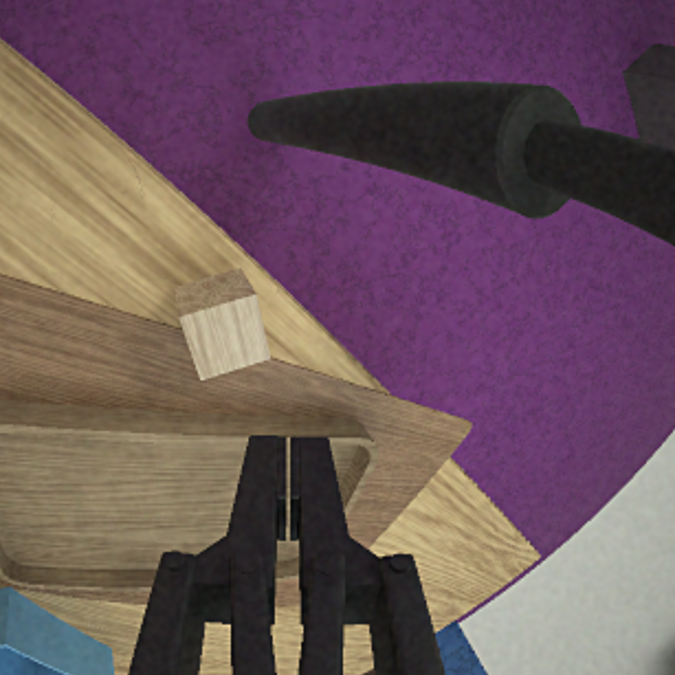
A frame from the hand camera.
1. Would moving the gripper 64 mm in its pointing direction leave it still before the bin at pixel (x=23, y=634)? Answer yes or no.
no
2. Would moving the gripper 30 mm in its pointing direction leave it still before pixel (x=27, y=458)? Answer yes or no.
yes
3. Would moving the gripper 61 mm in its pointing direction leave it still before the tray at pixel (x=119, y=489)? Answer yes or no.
yes
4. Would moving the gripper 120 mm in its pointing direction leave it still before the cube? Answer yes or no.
no
